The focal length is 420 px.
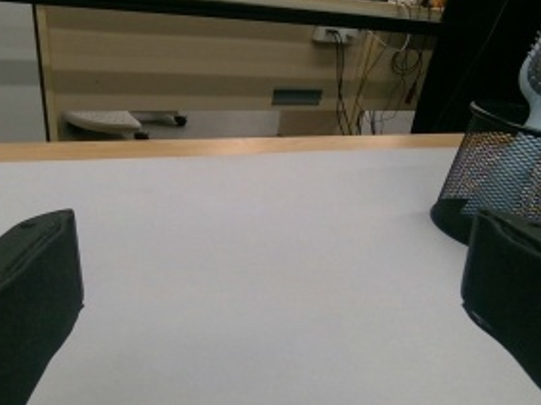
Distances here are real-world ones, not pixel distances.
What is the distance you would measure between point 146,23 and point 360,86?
0.874 meters

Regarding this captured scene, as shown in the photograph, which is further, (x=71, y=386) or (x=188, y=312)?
(x=188, y=312)

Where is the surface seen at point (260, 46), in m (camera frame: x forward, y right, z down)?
(1.459, -0.037, -0.548)

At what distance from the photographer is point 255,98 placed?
156.7 cm

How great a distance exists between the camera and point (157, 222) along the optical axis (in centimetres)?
30.0

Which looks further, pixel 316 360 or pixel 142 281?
pixel 142 281

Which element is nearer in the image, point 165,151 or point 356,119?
point 165,151

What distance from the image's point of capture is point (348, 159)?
0.468 metres

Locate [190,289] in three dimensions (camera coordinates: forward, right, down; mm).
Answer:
(245, -48, 52)

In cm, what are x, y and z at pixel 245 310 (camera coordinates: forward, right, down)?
(23.7, -1.5, 6.2)

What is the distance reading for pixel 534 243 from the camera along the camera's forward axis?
0.276 ft

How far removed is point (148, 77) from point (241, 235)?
1205 mm

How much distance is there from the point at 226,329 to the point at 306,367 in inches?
1.80

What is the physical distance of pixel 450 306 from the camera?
0.893ft

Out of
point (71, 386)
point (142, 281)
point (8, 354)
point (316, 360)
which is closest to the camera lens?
point (8, 354)

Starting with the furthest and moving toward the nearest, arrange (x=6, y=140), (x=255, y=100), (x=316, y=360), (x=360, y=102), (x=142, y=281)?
(x=360, y=102)
(x=255, y=100)
(x=6, y=140)
(x=142, y=281)
(x=316, y=360)

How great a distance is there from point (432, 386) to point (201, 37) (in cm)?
134.5

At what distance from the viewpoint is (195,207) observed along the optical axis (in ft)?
1.072

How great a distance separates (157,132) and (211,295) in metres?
1.878

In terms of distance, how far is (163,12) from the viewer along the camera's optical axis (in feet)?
3.256

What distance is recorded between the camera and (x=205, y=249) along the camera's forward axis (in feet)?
0.921

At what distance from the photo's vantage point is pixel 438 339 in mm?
245
